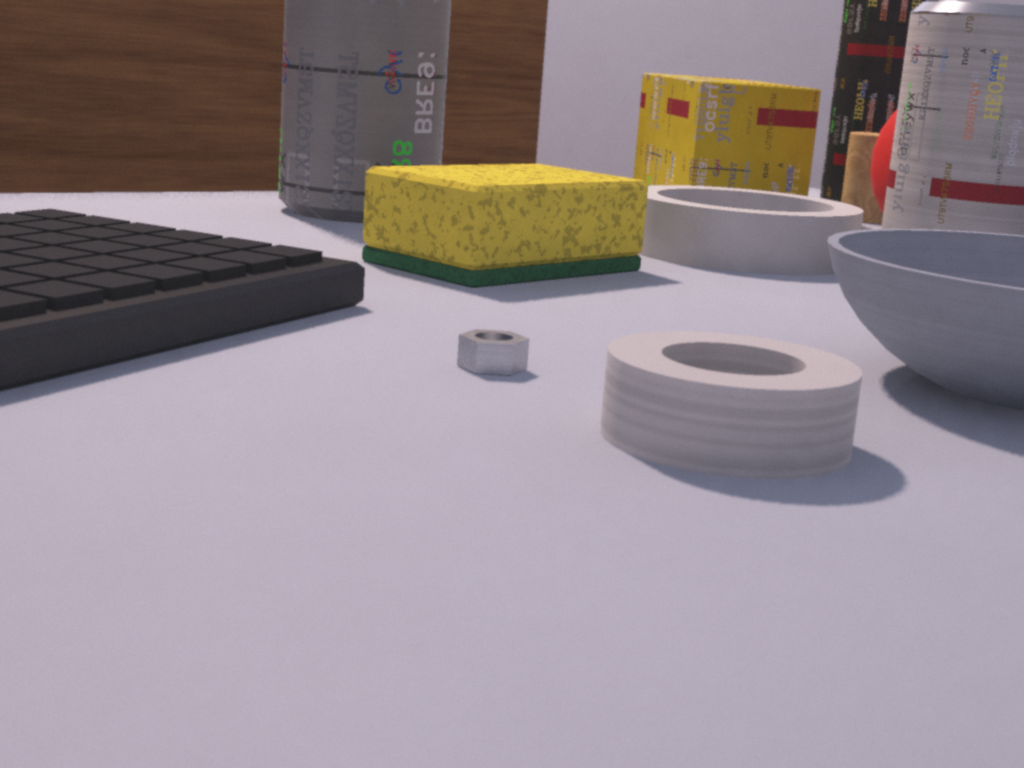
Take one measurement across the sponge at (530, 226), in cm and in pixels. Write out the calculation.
Actual span ≈ 10.8 cm
Edge pixels: (363, 226), (644, 226)
Span in the image = 644 - 363 = 281 px
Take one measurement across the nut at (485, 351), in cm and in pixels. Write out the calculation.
Actual span ≈ 1.8 cm
Edge pixels: (458, 350), (527, 354)
Span in the image = √((527 - 458)² + (354 - 350)²) = 69 px
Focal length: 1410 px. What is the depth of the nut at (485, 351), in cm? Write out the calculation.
Depth = focal length × actual span / span in the image = 1410 × 1.8 / 69 = 36.8 cm
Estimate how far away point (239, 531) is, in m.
0.239
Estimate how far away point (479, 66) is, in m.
1.154
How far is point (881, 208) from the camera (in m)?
0.689
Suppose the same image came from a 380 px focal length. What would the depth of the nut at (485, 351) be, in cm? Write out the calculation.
Depth = focal length × actual span / span in the image = 380 × 1.8 / 69 = 9.9 cm
